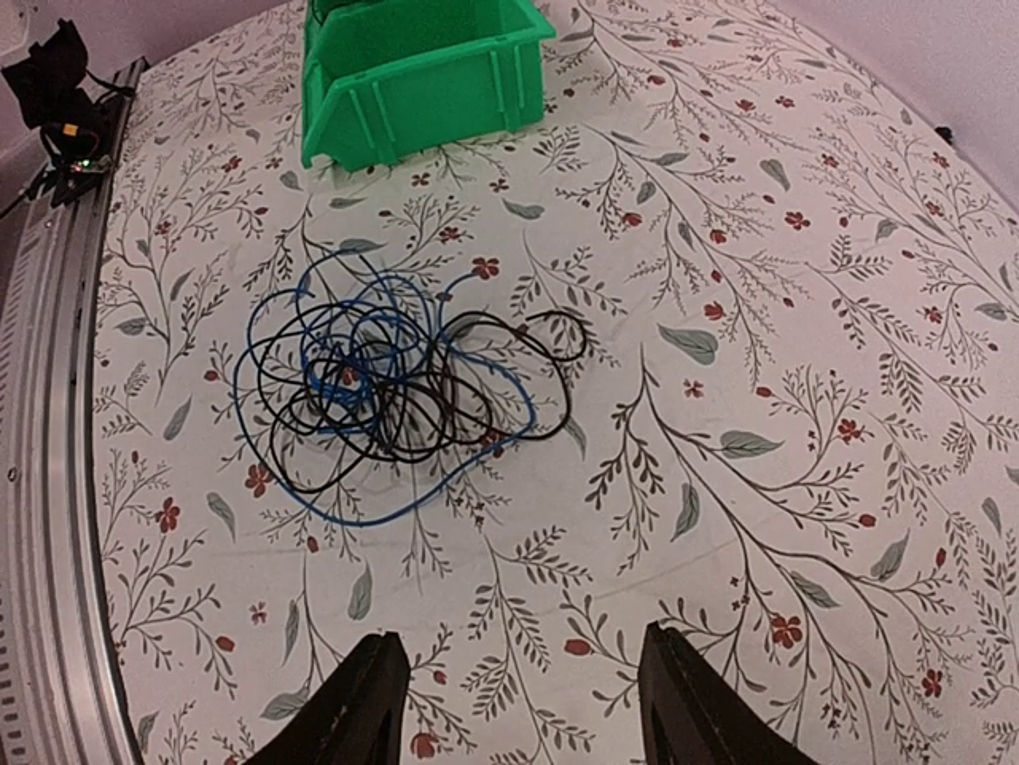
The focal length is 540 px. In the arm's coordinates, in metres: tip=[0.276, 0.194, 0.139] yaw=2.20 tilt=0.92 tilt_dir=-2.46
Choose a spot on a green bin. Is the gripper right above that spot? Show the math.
Green bin: at (421, 70)
Spot straight below the gripper: (541, 646)
Error right in the image ≈ -0.055 m
Error up in the image ≈ 0.302 m
Image right, in the arm's axes = (cos(yaw), sin(yaw)) = (cos(2.20), sin(2.20)) = (-0.589, 0.808)
Image up, in the arm's axes = (-sin(yaw), cos(yaw)) = (-0.808, -0.589)
Move = error right · image right + error up · image up = -0.055 · (-0.589, 0.808) + 0.302 · (-0.808, -0.589) = (-0.212, -0.222) m
Target = tip + move = (0.276, 0.194) + (-0.212, -0.222) = (0.064, -0.028) m
Length of the move = √((-0.212)² + (-0.222)²) = 0.307 m
Lined up (within 0.02 m)? 0.307 ≥ 0.02, so no
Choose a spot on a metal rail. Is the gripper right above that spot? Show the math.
Metal rail: at (48, 477)
Spot straight below the gripper: (541, 646)
Error right in the image ≈ -0.320 m
Error up in the image ≈ 0.075 m
Image right, in the arm's axes = (cos(yaw), sin(yaw)) = (cos(2.20), sin(2.20)) = (-0.589, 0.808)
Image up, in the arm's axes = (-sin(yaw), cos(yaw)) = (-0.808, -0.589)
Move = error right · image right + error up · image up = -0.320 · (-0.589, 0.808) + 0.075 · (-0.808, -0.589) = (0.128, -0.303) m
Target = tip + move = (0.276, 0.194) + (0.128, -0.303) = (0.404, -0.109) m
Length of the move = √(0.128² + (-0.303)²) = 0.329 m
Lined up (within 0.02 m)? 0.329 ≥ 0.02, so no
